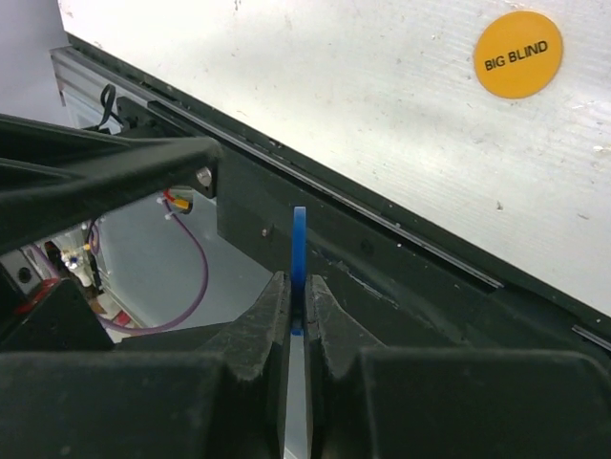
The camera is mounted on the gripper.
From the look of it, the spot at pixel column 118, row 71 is 55.9 centimeters from the camera.
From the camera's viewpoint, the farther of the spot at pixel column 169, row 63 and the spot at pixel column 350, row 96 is the spot at pixel column 169, row 63.
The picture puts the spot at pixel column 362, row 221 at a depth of 38.2 centimeters.
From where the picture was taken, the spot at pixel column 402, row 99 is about 30.3 centimeters away.
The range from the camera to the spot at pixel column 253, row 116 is 41.4 centimeters.
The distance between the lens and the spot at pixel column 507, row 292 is 31.9 centimeters.
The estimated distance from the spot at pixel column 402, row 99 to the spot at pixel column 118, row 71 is 43.0 centimeters.
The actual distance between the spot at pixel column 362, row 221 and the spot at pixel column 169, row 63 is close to 28.8 centimeters.
